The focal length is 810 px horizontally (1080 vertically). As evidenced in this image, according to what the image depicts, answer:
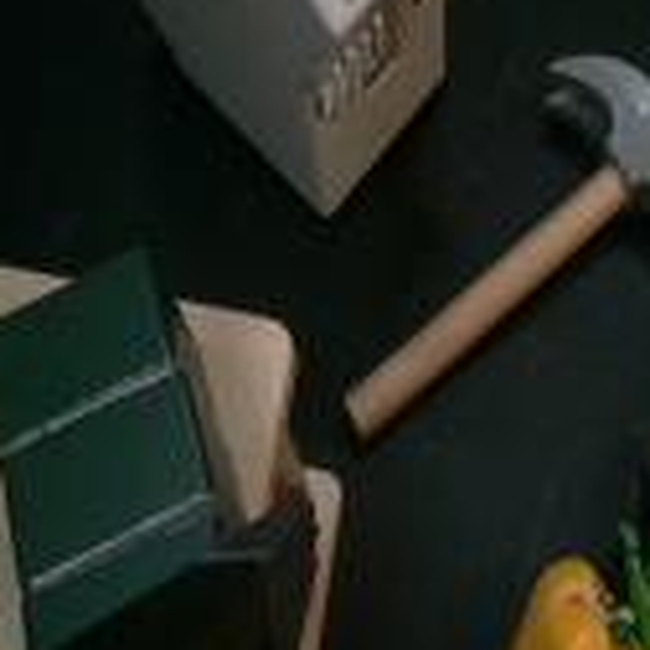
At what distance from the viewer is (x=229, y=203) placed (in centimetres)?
32.0

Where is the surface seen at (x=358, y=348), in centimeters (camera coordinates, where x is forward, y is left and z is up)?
(29.4, -1.3, -0.6)

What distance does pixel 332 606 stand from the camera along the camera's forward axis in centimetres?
26.8

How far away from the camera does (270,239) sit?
31.3 cm

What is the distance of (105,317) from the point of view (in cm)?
13.8

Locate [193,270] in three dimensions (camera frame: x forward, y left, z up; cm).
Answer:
(31.4, 4.8, 1.5)

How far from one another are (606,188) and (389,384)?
0.095 meters

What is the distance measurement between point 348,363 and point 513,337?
6.0 cm

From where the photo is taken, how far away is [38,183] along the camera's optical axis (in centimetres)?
33.6

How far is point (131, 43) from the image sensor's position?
0.350 meters

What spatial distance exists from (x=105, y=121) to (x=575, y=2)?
0.192m

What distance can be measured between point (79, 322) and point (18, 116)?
231mm

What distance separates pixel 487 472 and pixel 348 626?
2.39 inches

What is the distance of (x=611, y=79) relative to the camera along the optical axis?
287mm

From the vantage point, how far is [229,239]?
315 millimetres

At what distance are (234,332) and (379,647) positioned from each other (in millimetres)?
116

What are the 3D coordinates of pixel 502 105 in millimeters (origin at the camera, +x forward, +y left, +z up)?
(316, -70, 65)

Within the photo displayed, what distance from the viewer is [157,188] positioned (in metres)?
0.327
